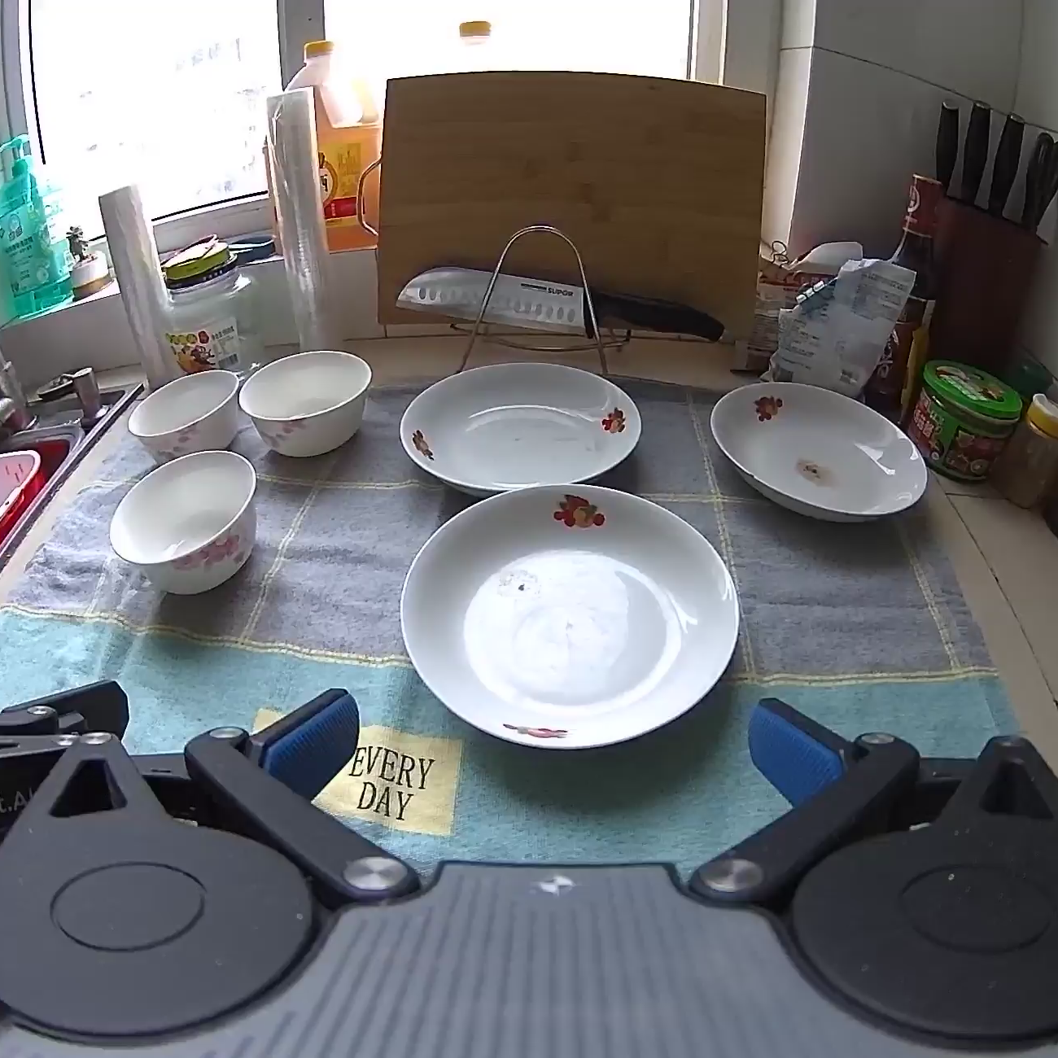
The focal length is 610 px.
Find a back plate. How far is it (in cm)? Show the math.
Location: (521, 428)
Opposite edges: (402, 442), (637, 409)
Span in pixels = √((637 - 402)² + (442 - 409)²) = 237 px
Actual span ≈ 18.3 cm
Distance from the camera = focal length · actual span / span in pixels = 610 · 18.3 / 237 = 47.1 cm
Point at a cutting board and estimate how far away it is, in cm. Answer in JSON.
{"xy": [574, 196], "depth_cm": 47.5}
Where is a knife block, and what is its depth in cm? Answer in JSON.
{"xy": [993, 245], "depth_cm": 41.5}
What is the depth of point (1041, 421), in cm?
40.4
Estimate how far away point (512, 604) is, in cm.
35.2
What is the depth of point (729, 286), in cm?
50.8
